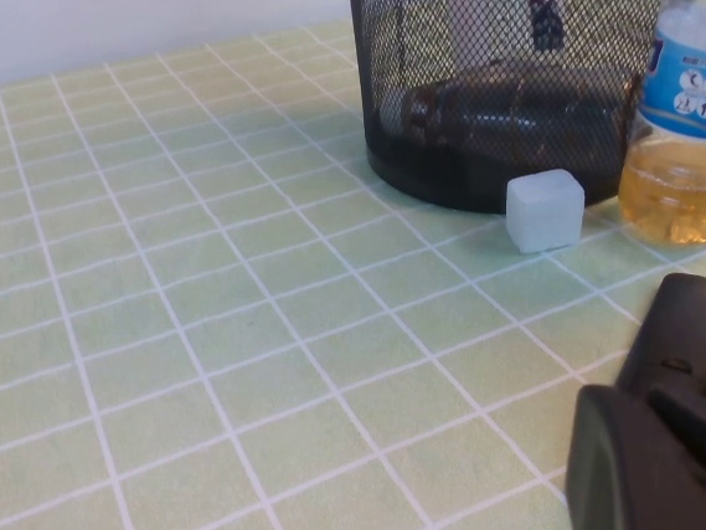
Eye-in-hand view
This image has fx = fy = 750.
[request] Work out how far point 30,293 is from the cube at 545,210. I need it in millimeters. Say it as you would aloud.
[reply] two hundred seventy millimetres
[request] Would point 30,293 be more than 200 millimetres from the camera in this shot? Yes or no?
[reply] yes
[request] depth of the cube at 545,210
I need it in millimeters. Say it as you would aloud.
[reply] three hundred eighty-one millimetres
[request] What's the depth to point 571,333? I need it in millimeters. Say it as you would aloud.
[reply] three hundred forty-six millimetres
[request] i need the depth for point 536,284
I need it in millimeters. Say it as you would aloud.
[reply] three hundred seventy-seven millimetres
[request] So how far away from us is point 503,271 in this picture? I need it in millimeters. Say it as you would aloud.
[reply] three hundred eighty-eight millimetres
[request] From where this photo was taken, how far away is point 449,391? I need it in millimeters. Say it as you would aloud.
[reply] three hundred nineteen millimetres
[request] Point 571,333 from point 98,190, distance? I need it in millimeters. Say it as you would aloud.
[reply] three hundred eight millimetres
